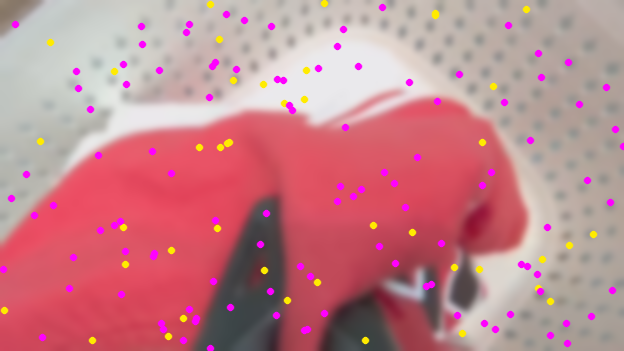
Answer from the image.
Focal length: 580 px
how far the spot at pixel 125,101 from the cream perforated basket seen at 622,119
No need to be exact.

Looks like 8 inches.

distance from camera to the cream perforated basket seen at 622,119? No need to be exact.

About 10 inches.

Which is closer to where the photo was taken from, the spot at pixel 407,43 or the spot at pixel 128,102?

I'd say the spot at pixel 128,102.

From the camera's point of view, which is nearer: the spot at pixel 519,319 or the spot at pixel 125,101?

The spot at pixel 125,101 is nearer.

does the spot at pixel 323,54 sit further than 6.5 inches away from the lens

Yes

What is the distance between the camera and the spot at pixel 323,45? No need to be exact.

About 12 inches.

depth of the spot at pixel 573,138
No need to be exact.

Somewhere near 11 inches.

